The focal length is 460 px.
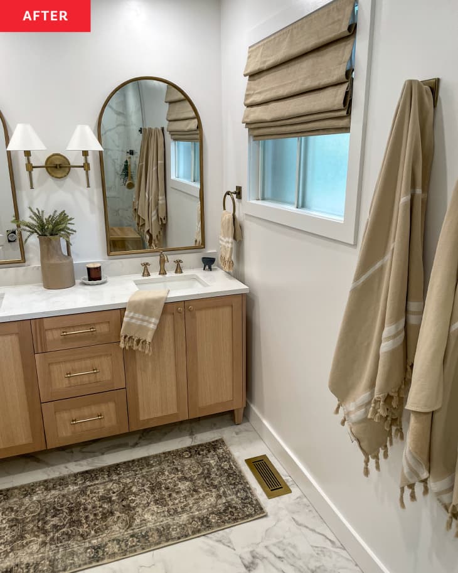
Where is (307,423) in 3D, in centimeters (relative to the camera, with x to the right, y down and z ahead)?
(36, 62, 206)

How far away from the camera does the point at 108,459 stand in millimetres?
2363

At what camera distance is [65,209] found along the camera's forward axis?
246cm

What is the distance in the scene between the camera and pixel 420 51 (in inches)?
49.3

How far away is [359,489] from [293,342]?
67 centimetres

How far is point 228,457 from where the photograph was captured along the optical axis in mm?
2373

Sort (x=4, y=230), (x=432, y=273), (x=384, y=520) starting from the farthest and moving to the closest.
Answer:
1. (x=4, y=230)
2. (x=384, y=520)
3. (x=432, y=273)

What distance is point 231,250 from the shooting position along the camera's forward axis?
2504 millimetres

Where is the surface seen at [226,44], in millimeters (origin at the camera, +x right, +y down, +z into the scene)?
(-15, -1315, 2479)

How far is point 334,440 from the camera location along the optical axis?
1865mm

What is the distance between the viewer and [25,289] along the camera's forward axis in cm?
237

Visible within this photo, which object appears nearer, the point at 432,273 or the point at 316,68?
the point at 432,273

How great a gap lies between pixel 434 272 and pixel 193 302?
138 cm

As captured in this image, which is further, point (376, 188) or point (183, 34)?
point (183, 34)

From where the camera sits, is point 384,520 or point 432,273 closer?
point 432,273

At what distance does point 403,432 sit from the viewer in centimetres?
144

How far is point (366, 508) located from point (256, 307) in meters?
1.10

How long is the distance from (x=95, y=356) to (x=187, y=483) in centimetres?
75

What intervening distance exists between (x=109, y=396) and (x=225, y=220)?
110cm

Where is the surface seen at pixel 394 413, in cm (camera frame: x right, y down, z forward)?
(50, 38, 137)

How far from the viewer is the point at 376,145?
1.45 metres

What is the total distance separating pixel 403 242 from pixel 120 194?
1706 millimetres

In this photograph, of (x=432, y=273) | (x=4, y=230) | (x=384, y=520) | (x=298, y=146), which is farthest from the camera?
(x=4, y=230)
